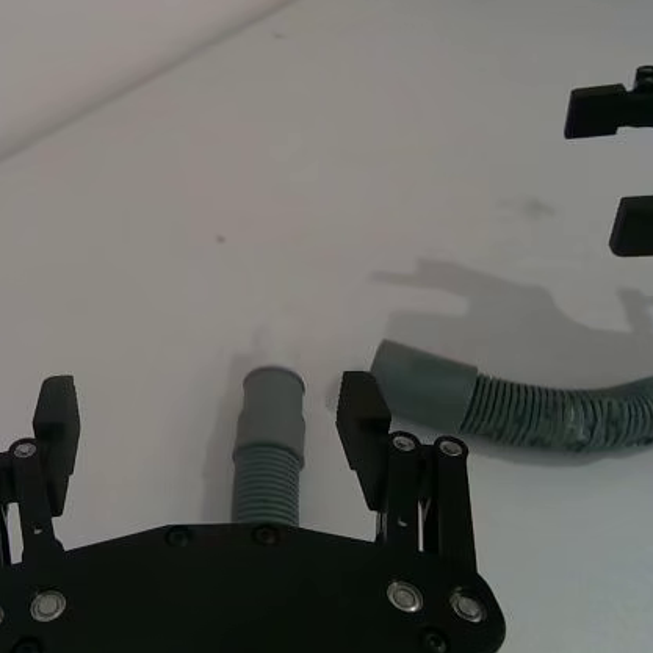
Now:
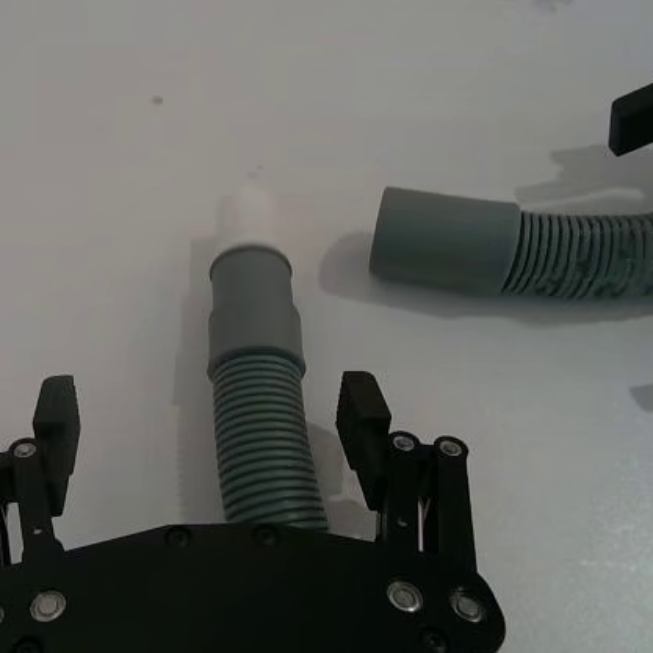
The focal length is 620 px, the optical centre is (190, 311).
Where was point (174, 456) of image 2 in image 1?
[196, 511]
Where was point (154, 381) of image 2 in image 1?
[188, 452]
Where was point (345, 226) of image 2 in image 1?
[351, 359]
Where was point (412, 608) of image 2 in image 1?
on the gripper
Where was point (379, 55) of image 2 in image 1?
[401, 227]
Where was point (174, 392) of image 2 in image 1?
[203, 463]
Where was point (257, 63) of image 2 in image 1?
[303, 218]
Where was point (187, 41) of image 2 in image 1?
[251, 190]
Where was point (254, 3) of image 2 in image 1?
[308, 168]
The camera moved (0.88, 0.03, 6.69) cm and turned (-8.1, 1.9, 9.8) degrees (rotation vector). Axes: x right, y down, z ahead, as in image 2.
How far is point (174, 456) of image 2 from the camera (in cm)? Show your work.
In image 1: (196, 511)
Lens distortion: small
Corrected for the turn = (196, 511) rotated by (8.1, -1.9, -9.8) degrees = (201, 416)
Parallax in y = 416 - 456 = -40 px
Pixels from centre = 416 - 311 = 105 px
Depth = (focal length * move down - pixels from centre * move ahead) / parallax = (620 * 0.03 - 105 * 6.69) / (-40) = (18.6 - 702.45) / (-40) = -683.85 / (-40) = 17.1 cm
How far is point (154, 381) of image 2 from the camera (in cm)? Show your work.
In image 1: (188, 452)
Lens distortion: small
Corrected for the turn = (188, 452) rotated by (8.1, -1.9, -9.8) degrees = (184, 363)
Parallax in x = 184 - 154 = 30 px
Pixels from centre = 184 - 190 = -6 px
Depth = (focal length * move right - pixels from centre * move ahead) / parallax = (620 * 0.88 - (-6) * 6.69) / 30 = (545.6 - (-40.14)) / 30 = 585.74 / 30 = 19.5 cm
